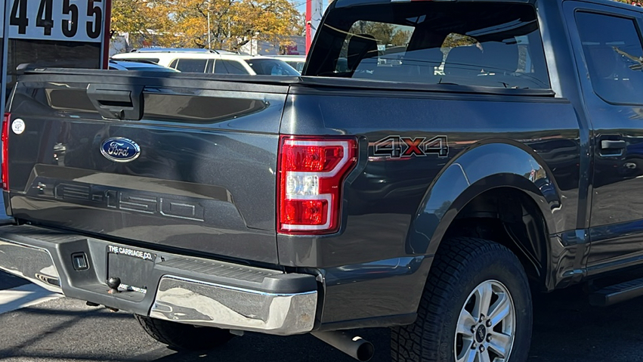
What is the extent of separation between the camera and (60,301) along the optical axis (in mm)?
6616

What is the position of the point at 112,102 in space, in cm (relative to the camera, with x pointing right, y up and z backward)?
(-89, 34, -406)

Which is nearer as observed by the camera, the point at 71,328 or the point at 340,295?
the point at 340,295

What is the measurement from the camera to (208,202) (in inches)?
146

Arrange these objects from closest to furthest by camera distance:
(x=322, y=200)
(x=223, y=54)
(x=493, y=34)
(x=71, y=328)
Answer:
(x=322, y=200) → (x=493, y=34) → (x=71, y=328) → (x=223, y=54)

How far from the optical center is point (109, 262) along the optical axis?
4.06m

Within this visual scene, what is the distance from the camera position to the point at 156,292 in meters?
3.76

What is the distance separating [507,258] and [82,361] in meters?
2.46

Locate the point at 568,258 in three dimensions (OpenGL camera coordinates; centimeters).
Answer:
(126, -40, -466)

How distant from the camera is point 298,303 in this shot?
3.41 metres

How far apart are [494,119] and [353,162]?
3.15 ft

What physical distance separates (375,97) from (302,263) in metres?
0.72

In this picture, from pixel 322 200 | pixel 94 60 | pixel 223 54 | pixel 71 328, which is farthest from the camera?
pixel 223 54

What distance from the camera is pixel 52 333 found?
19.1ft

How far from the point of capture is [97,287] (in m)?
4.09

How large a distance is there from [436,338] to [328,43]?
243cm

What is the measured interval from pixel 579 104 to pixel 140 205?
7.46 feet

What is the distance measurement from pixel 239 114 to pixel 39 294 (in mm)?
3755

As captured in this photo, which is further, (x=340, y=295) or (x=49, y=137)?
(x=49, y=137)

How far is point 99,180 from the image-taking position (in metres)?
4.12

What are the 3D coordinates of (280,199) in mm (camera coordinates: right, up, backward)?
(-149, -67, -3455)

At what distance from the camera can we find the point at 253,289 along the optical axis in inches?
135
